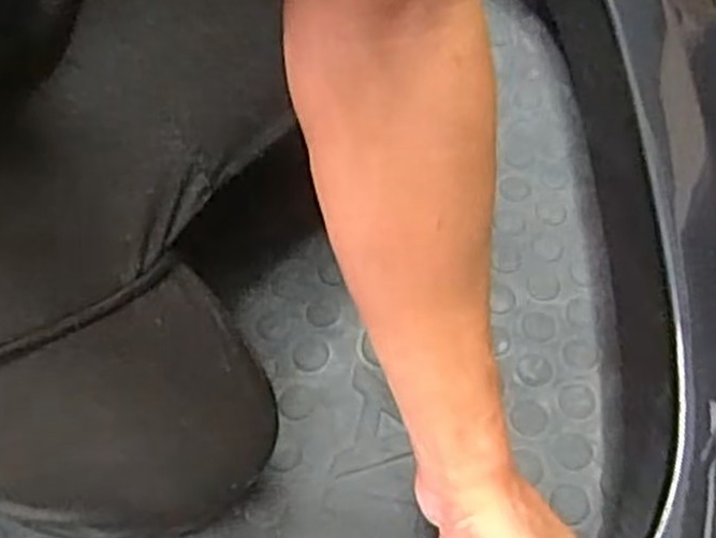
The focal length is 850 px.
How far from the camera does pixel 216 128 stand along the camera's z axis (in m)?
0.504

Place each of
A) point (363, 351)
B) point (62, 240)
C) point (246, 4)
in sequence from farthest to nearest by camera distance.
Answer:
point (363, 351) > point (246, 4) > point (62, 240)

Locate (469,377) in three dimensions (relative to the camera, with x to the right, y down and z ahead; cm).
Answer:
(5.5, 5.3, 41.6)

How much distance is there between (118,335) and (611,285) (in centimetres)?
34.6

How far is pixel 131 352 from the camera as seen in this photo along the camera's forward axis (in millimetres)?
433

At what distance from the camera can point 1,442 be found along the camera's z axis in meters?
0.414

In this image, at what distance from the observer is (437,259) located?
15.00 inches

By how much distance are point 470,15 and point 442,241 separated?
0.320 ft

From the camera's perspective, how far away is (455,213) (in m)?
0.372

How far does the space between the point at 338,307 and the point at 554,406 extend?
16.3cm

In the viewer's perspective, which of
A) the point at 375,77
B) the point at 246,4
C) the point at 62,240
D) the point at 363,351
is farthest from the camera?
the point at 363,351

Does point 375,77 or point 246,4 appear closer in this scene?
point 375,77

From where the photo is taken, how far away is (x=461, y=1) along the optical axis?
1.120ft

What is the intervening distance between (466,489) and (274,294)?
235mm

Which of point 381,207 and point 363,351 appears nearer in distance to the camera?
point 381,207

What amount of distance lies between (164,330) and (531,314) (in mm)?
278

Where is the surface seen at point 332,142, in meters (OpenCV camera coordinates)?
(-0.011, -0.054, 0.360)

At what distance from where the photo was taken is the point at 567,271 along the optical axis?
629 mm

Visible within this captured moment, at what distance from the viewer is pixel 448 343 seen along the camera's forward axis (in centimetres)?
40.8

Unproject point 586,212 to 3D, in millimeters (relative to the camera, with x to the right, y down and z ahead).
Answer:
(180, -44, 658)

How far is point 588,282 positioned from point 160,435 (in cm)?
33.3

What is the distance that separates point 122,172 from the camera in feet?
1.519

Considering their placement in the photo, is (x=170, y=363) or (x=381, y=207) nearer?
(x=381, y=207)
